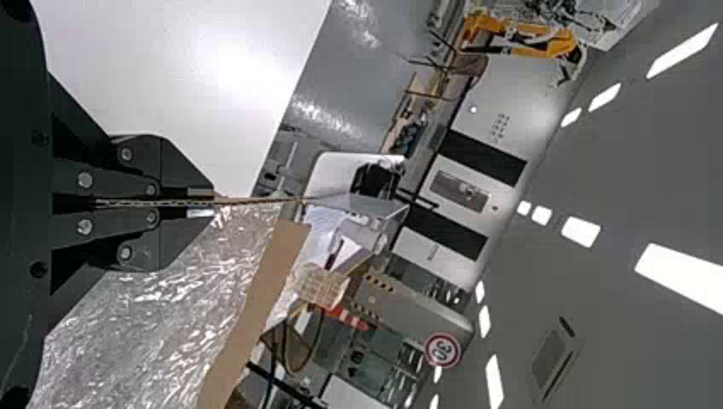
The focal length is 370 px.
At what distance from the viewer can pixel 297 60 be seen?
500 millimetres

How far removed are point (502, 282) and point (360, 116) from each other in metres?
5.746

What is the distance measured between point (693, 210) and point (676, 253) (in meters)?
0.451

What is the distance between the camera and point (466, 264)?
1052.7 cm

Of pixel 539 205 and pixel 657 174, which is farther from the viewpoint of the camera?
pixel 539 205

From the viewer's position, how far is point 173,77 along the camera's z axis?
342 mm

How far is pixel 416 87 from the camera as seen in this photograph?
15.682 ft

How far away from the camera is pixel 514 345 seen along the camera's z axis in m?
5.186

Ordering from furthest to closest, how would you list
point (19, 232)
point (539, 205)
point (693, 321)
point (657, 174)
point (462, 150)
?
point (462, 150) → point (539, 205) → point (657, 174) → point (693, 321) → point (19, 232)

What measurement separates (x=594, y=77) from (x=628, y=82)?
9.679 ft

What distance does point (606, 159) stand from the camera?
5336mm

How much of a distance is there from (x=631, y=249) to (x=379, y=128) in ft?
9.073

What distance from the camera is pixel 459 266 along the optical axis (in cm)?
1057.7

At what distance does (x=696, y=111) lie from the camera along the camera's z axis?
11.748 ft

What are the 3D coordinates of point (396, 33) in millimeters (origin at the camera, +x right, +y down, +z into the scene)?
(308, -1520, 3280)

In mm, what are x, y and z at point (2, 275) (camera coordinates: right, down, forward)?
(-98, 20, 100)

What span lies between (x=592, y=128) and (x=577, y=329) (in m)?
4.554

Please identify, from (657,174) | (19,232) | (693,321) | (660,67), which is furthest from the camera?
(660,67)

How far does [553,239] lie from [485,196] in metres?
4.531

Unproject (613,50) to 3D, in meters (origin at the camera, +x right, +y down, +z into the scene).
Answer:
(5.533, -3.380, 8.054)

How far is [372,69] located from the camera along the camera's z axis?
3184 millimetres

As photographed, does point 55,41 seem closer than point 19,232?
No

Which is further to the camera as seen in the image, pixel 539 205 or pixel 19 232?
pixel 539 205
